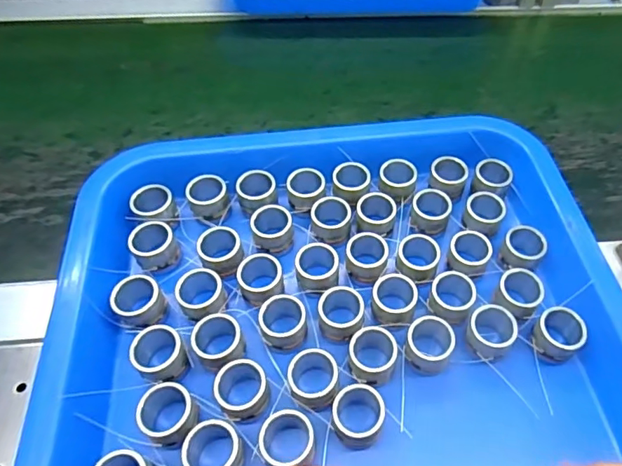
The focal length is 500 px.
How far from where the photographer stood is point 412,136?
0.347 meters

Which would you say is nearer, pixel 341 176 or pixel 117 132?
pixel 341 176

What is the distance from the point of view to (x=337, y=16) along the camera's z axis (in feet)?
1.682

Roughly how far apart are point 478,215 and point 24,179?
31.9 centimetres

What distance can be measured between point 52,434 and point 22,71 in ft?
1.081

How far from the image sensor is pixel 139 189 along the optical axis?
325mm

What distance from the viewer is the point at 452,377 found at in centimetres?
27.5

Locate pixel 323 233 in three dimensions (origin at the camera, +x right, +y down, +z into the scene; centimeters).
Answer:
(0.9, -0.1, 31.7)

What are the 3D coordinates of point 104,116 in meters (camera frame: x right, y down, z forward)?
(-0.162, -0.094, 0.417)

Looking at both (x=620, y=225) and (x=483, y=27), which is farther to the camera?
(x=483, y=27)

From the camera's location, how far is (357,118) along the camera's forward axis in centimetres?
41.3

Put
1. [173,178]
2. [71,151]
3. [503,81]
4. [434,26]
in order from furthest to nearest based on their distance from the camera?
[434,26]
[503,81]
[71,151]
[173,178]

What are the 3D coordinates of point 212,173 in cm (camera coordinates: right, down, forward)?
(-6.2, -3.9, 33.3)

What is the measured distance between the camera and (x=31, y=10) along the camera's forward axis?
0.509 m

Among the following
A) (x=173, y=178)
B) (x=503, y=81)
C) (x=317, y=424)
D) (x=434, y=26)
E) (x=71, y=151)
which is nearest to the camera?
(x=317, y=424)

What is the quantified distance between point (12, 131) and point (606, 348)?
0.439m

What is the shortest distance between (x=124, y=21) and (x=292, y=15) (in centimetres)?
16.4

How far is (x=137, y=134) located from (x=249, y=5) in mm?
189

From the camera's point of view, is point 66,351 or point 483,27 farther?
point 483,27

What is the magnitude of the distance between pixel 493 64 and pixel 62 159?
0.380 metres

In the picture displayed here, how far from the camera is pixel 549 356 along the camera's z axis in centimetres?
26.6

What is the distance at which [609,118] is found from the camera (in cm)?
39.7

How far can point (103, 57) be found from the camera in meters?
0.464
